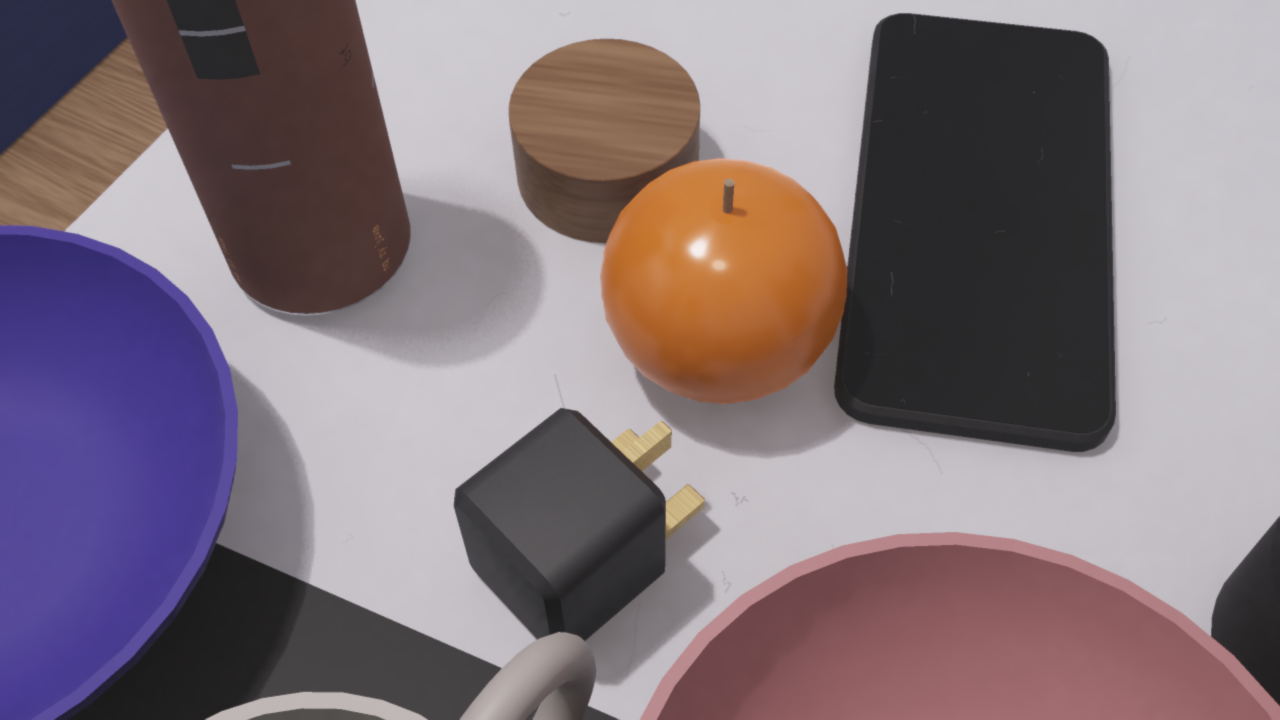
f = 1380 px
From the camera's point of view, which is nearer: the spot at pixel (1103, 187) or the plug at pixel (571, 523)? plug at pixel (571, 523)
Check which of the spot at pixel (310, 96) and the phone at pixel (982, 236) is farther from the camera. phone at pixel (982, 236)
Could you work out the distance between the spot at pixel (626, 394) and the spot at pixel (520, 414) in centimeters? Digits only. 2.9
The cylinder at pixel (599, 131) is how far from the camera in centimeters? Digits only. 39.1
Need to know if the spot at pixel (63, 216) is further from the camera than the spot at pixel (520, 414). yep
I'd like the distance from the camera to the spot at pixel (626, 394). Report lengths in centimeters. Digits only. 37.7
